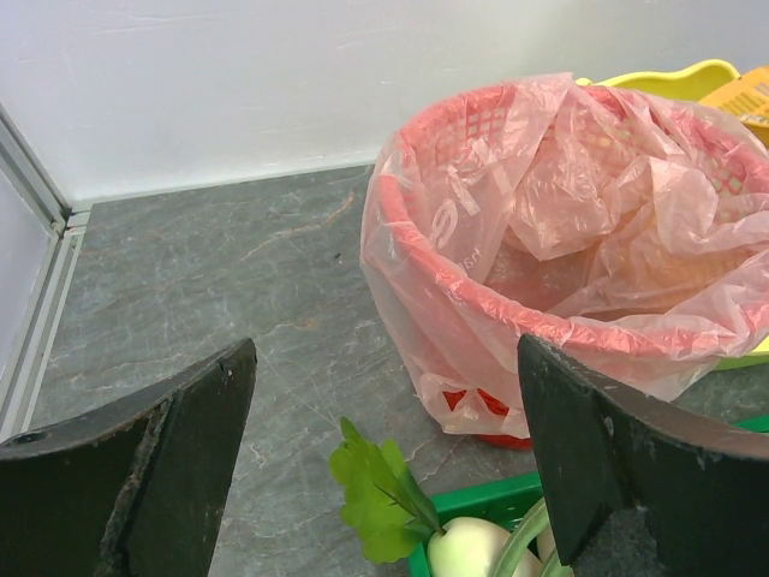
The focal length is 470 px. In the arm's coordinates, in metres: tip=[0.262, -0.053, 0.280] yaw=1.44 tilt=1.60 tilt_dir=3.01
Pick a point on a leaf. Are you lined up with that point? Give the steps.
Leaf: pixel (388, 510)
Where the gripper would land if lowered vertically: (394, 519)
Gap right in the image ~ -0.004 m
Gap up in the image ~ 0.005 m
Image right, in the arm's axes = (cos(yaw), sin(yaw)) = (cos(1.44), sin(1.44)) = (0.130, 0.991)
Image up, in the arm's axes = (-sin(yaw), cos(yaw)) = (-0.991, 0.130)
Move = gap right * image right + gap up * image up = -0.004 * (0.130, 0.991) + 0.005 * (-0.991, 0.130) = (-0.005, -0.003) m
Goal = tip + move = (0.262, -0.053) + (-0.005, -0.003) = (0.257, -0.056) m
Length of the move = sqrt((-0.005)**2 + (-0.003)**2) = 0.006 m
Lined up (within 0.02 m)? 0.006 < 0.02, so yes
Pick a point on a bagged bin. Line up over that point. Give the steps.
Bagged bin: pixel (591, 219)
Where the gripper would land if lowered vertically: (394, 519)
Gap right in the image ~ 0.153 m
Gap up in the image ~ 0.196 m
Image right, in the arm's axes = (cos(yaw), sin(yaw)) = (cos(1.44), sin(1.44)) = (0.130, 0.991)
Image up, in the arm's axes = (-sin(yaw), cos(yaw)) = (-0.991, 0.130)
Move = gap right * image right + gap up * image up = 0.153 * (0.130, 0.991) + 0.196 * (-0.991, 0.130) = (-0.174, 0.177) m
Goal = tip + move = (0.262, -0.053) + (-0.174, 0.177) = (0.088, 0.124) m
Length of the move = sqrt((-0.174)**2 + 0.177**2) = 0.248 m
Lined up already (within 0.02 m)? 0.248 >= 0.02, so no
